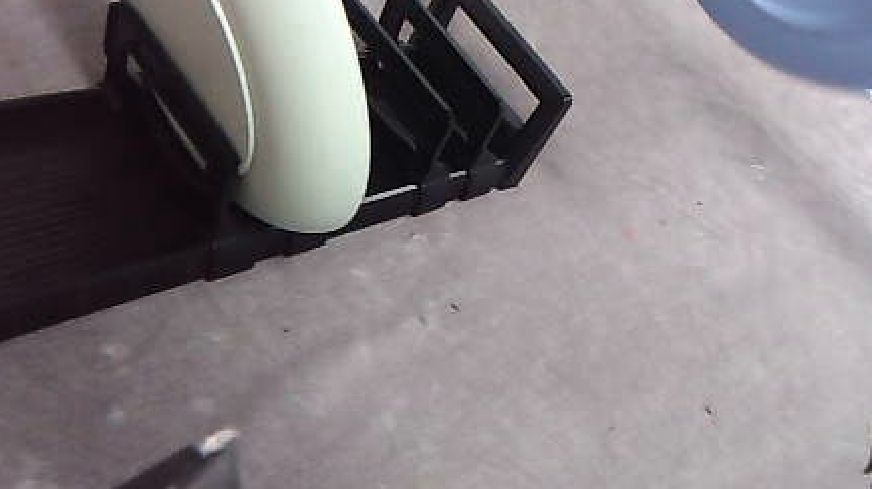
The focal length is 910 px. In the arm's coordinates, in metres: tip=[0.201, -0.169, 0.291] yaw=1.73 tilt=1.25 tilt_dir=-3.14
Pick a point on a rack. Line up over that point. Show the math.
Rack: at (202, 196)
Going straight down, the gripper lands: below the image
Offset right in the image ≈ -0.082 m
Offset up in the image ≈ 0.258 m
Image right, in the arm's axes = (cos(yaw), sin(yaw)) = (cos(1.73), sin(1.73)) = (-0.159, 0.987)
Image up, in the arm's axes = (-sin(yaw), cos(yaw)) = (-0.987, -0.159)
Move = offset right × image right + offset up × image up = -0.082 × (-0.159, 0.987) + 0.258 × (-0.987, -0.159) = (-0.242, -0.122) m
Goal = tip + move = (0.201, -0.169) + (-0.242, -0.122) = (-0.041, -0.291) m
Length of the move = √((-0.242)² + (-0.122)²) = 0.271 m
Lined up already (within 0.02 m)? 0.271 ≥ 0.02, so no
